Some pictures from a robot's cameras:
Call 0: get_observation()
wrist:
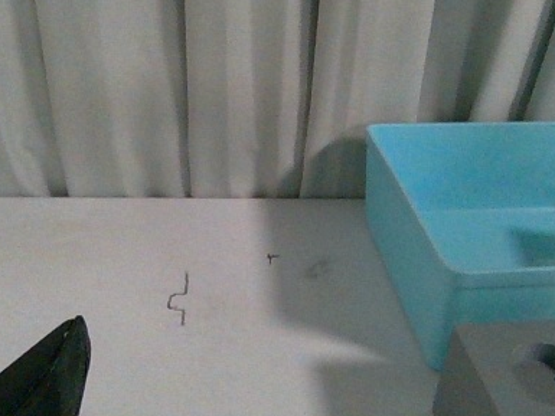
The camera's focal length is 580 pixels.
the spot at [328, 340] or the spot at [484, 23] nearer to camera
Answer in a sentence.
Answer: Between the spot at [328, 340] and the spot at [484, 23], the one closer to the camera is the spot at [328, 340].
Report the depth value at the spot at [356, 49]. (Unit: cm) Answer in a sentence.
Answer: Seen from the camera, the spot at [356, 49] lies at a depth of 52.5 centimetres.
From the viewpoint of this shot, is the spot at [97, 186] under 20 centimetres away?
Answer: no
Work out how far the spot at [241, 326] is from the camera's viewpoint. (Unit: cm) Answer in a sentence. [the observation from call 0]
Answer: Looking through the camera, the spot at [241, 326] is about 46.7 centimetres away.
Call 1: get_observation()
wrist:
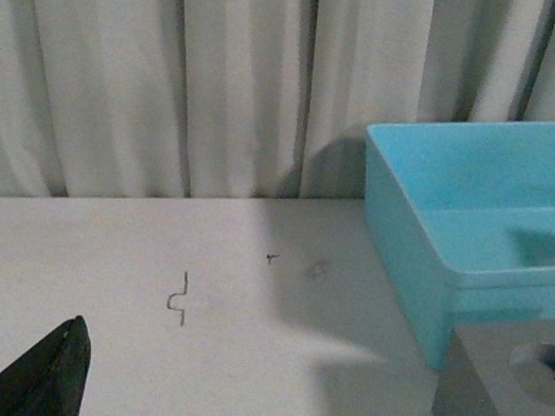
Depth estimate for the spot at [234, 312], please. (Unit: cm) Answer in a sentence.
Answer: From where the picture was taken, the spot at [234, 312] is about 48.0 centimetres away.
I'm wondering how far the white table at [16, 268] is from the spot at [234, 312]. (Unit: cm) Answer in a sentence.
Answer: The real-world distance between the spot at [234, 312] and the white table at [16, 268] is approximately 20.8 centimetres.
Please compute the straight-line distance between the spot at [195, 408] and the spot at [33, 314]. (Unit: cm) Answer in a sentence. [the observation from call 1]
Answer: The straight-line distance between the spot at [195, 408] and the spot at [33, 314] is 16.9 centimetres.
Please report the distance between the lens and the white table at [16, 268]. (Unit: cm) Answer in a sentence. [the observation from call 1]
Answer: Relative to the camera, the white table at [16, 268] sits at a depth of 51.7 centimetres.
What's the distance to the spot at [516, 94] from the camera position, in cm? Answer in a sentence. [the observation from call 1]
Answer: Seen from the camera, the spot at [516, 94] lies at a depth of 59.3 centimetres.
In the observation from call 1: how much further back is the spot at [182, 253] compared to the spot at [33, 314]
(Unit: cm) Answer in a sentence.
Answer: Along the optical axis, the spot at [182, 253] is offset behind the spot at [33, 314] by 7.5 centimetres.
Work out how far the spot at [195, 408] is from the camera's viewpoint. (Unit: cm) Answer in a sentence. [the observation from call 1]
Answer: The scene depth at the spot at [195, 408] is 39.8 centimetres.
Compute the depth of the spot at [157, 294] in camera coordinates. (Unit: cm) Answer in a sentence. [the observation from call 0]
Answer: The depth of the spot at [157, 294] is 49.5 centimetres.
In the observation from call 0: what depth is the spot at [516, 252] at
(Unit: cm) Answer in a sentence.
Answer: The spot at [516, 252] appears at a camera distance of 56.3 centimetres.
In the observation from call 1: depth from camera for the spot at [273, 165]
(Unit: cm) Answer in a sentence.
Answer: The camera is separated from the spot at [273, 165] by 61.3 centimetres.
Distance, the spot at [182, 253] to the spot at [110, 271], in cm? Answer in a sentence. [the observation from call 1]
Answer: Between the spot at [182, 253] and the spot at [110, 271], the distance is 6.8 centimetres.
